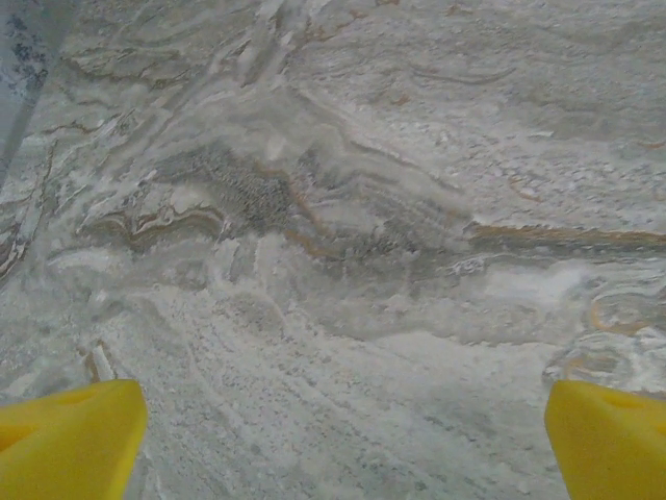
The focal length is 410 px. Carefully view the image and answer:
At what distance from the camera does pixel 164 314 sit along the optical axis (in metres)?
0.188

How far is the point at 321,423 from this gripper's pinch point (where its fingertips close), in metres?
0.069

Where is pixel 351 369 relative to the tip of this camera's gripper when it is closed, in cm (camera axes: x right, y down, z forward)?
(0.4, 1.1, 6.6)

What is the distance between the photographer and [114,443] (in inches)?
3.31

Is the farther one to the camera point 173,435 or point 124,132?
point 124,132

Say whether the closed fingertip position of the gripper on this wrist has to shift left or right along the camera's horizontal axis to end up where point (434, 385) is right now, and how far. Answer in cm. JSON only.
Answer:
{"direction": "right", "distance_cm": 3.4}

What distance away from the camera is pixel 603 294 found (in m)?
0.147

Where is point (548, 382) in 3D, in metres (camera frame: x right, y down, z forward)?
(0.073, 0.046, 0.141)

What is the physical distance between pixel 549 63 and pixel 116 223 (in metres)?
0.230

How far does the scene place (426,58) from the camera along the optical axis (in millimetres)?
206

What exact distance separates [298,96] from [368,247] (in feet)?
0.320

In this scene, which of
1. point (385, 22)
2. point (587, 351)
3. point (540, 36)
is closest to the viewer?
point (587, 351)

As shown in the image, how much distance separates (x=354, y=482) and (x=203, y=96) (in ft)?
0.697

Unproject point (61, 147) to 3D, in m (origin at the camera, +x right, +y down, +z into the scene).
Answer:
(-0.171, -0.064, 0.250)

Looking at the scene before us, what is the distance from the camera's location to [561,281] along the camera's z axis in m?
0.152

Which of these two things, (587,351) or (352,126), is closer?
(587,351)

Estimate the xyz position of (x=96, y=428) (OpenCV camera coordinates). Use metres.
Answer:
(-0.047, 0.034, 0.078)

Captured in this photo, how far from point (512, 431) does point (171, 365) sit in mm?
139

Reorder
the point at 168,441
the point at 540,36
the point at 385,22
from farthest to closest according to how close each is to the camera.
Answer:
the point at 385,22, the point at 540,36, the point at 168,441

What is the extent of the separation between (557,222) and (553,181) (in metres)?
0.018

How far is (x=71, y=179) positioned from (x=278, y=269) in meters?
0.150

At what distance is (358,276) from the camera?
172 mm

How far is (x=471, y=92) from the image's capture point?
19.2 centimetres

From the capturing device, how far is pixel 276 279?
181 millimetres

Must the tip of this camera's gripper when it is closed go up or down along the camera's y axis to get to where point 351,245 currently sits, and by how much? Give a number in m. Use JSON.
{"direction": "up", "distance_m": 0.037}

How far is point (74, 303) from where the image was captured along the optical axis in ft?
0.668

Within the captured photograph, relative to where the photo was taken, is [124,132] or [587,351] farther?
[124,132]
